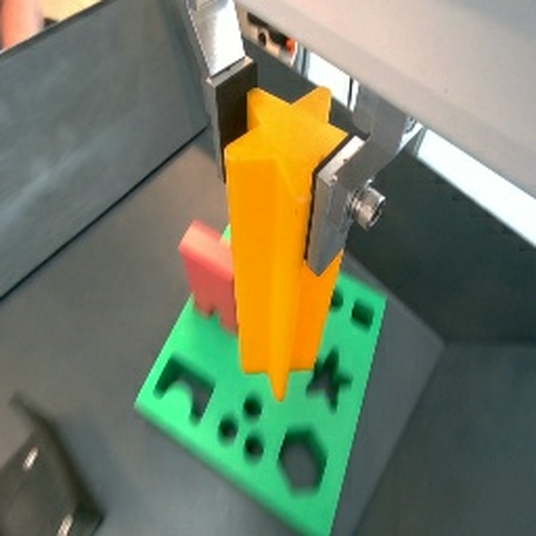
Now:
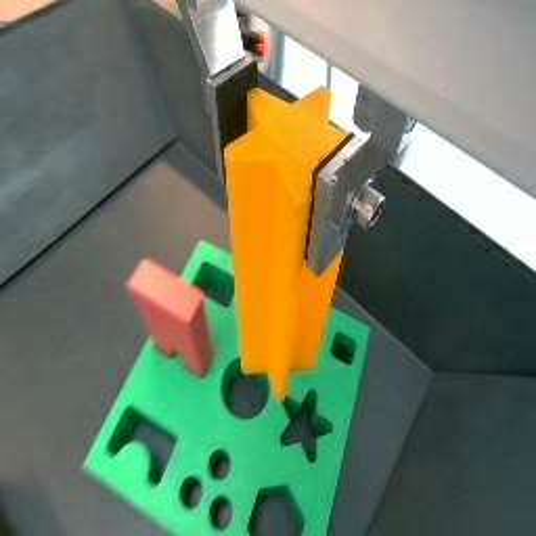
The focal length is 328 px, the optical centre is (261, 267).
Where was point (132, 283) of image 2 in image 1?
[183, 245]
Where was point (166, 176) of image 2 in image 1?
[198, 161]
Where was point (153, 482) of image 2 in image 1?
[195, 421]
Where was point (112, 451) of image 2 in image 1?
[158, 393]
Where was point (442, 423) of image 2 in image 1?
[451, 387]
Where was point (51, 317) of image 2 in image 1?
[98, 282]
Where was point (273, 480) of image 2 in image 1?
[298, 425]
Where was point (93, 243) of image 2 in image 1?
[133, 219]
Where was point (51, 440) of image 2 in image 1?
[102, 387]
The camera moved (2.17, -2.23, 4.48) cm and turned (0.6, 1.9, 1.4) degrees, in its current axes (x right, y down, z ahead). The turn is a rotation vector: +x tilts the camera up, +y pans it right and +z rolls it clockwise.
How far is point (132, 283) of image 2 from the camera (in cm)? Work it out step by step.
Match in image 1: (183, 245)
Lens distortion: small
With the camera's turn undone = (183, 245) rotated by (-0.6, -1.9, -1.4) degrees = (171, 250)
Shift in x = 171 - 132 = 39 px
Pixels from centre = 171 - 261 = -90 px
Depth = (focal length * move right - pixels from centre * move ahead) / shift = (328 * 2.17 - (-90) * 4.48) / 39 = (711.76 - (-403.2)) / 39 = 1114.96 / 39 = 28.6 cm
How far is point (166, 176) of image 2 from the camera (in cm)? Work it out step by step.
Match in image 1: (198, 161)
Lens distortion: small, but non-square pixels can throw off triangulation
Depth ≈ 54.3 cm
